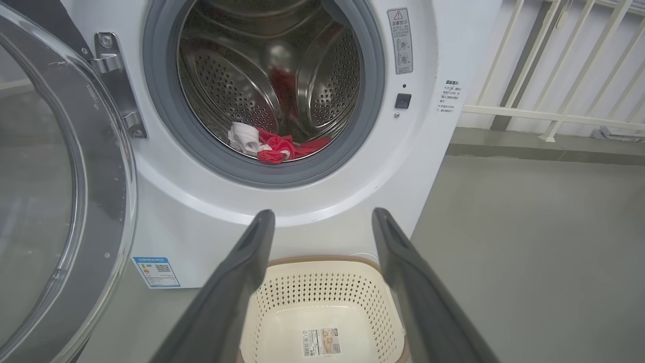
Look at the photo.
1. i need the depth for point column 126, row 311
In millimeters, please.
Roughly 522 mm.
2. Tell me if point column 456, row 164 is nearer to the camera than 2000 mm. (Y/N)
Y.
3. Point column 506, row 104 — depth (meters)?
Around 1.350 m.
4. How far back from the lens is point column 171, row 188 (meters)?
I'd estimate 0.406 m.
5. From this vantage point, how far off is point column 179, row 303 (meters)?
Roughly 0.543 m from the viewpoint.
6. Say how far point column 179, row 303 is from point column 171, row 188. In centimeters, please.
They're about 30.9 cm apart.
